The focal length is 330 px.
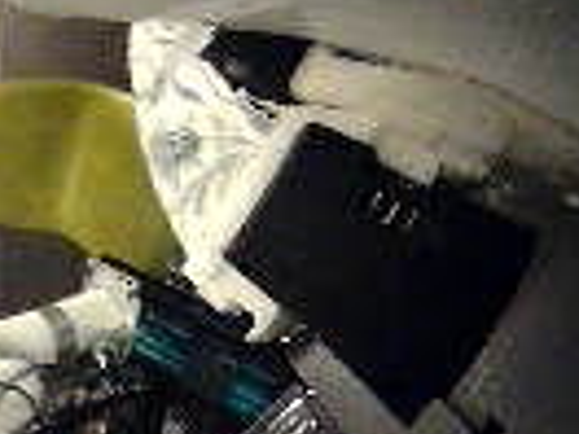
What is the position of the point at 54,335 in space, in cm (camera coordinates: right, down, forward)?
(-32.8, 18.5, 39.1)

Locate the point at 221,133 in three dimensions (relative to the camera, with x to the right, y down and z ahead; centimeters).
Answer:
(-7.9, -10.3, 40.7)

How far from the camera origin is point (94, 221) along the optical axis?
2.970ft

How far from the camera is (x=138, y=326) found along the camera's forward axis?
0.551 m

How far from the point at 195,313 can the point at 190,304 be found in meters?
0.018

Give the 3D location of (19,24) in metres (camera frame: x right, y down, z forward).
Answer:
(-1.618, -1.350, 1.495)

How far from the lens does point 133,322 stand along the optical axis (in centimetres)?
55.1

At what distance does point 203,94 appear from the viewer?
0.406 meters

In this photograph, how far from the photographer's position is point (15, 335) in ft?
1.082

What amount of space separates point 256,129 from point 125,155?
647 millimetres

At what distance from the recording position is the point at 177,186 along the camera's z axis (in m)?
0.430

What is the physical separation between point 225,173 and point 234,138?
4.4 cm

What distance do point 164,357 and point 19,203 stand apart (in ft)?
2.091

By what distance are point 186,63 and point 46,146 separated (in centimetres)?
62.3

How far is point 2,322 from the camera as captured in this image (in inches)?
13.15

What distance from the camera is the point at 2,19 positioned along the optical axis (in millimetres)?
1390

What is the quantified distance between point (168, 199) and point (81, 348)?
29.1 cm

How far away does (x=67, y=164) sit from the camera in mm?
828

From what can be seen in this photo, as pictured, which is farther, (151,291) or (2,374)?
(151,291)
